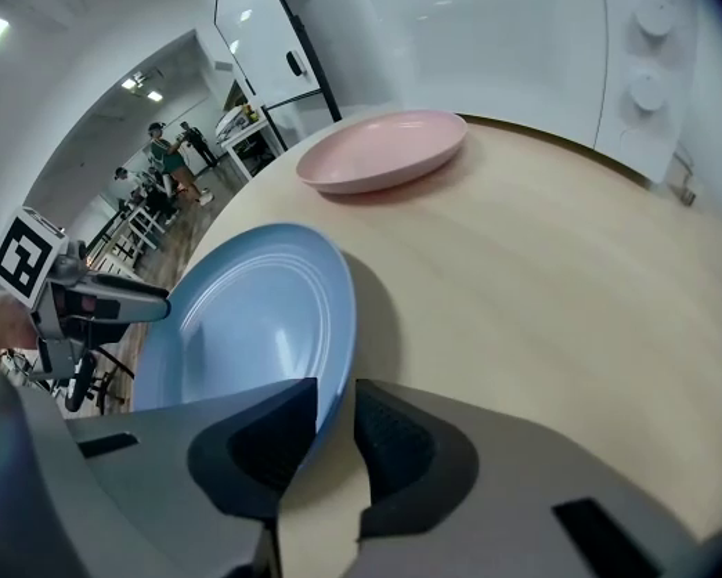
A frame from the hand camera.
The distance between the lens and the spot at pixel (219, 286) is 19 centimetres.
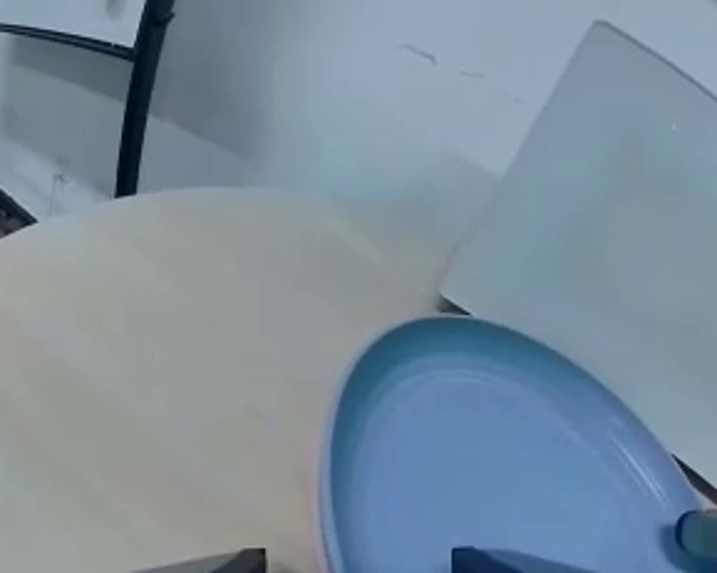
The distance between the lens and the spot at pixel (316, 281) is 28 centimetres.
